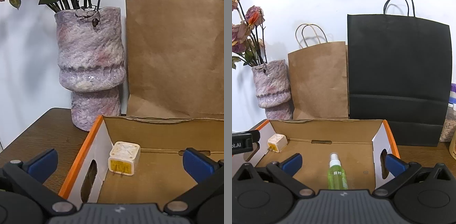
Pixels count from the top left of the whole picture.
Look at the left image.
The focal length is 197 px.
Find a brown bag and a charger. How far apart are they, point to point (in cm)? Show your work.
Brown bag: at (178, 57), depth ~ 34.0 cm
Charger: at (123, 158), depth ~ 27.3 cm
Difference in the image plane ~ 19.0 cm
Depth difference = 34.0 - 27.3 = 6.7 cm
Total distance = sqrt(difference in the image plane**2 + depth difference**2) = sqrt(19.0**2 + 6.7**2) = 20.1 cm
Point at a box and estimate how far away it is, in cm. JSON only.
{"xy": [82, 154], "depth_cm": 22.5}
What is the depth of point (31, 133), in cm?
39.6
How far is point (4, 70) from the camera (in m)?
0.547
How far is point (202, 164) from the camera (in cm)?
10.7
